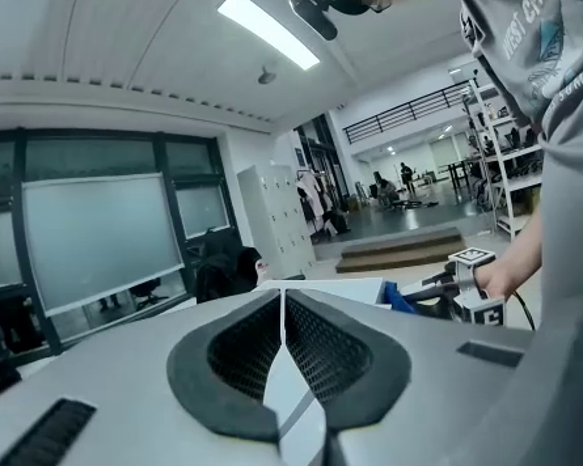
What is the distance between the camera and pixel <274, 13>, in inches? ~43.0 in
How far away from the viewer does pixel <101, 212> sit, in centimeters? ~160.8 cm
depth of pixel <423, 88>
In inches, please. ~160.8 in
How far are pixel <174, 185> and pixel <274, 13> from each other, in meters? ~2.278 m
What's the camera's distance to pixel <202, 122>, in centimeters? ~232.5 cm
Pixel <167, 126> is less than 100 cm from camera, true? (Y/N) N
